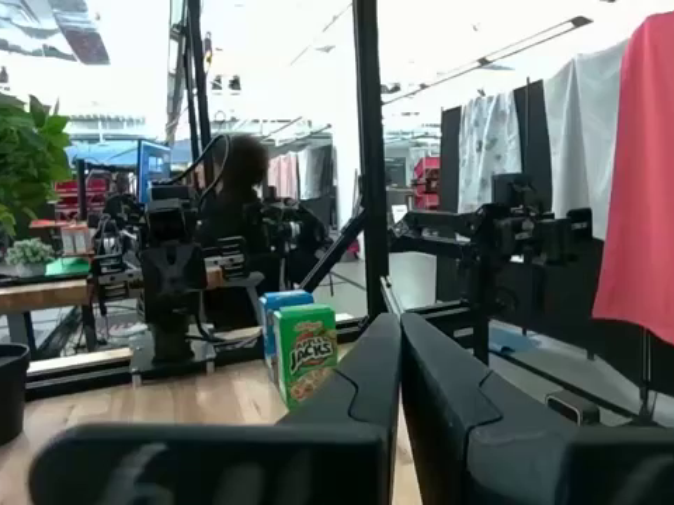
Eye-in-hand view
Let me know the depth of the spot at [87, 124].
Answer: approx. 454cm
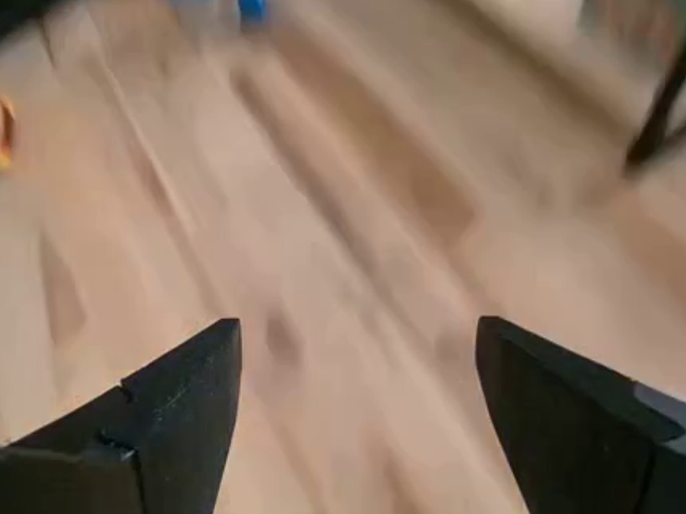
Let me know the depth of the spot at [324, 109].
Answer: approx. 39cm
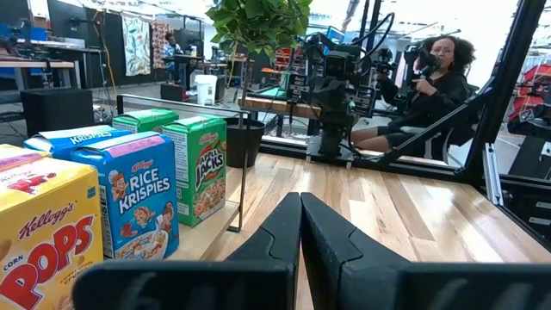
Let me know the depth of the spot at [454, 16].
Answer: approx. 392cm
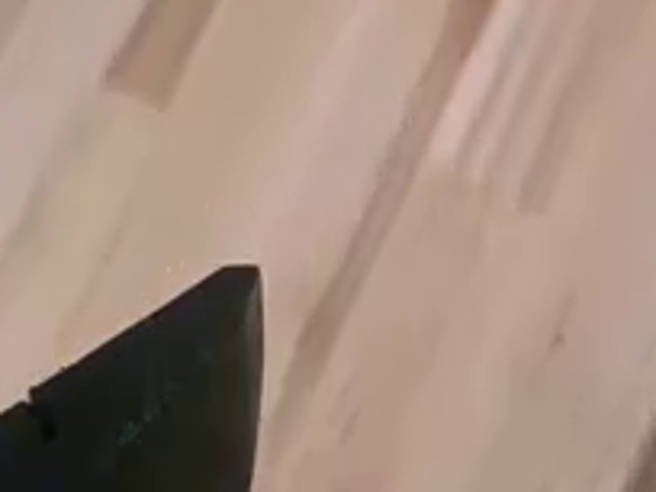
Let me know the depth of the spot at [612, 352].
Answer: approx. 26cm
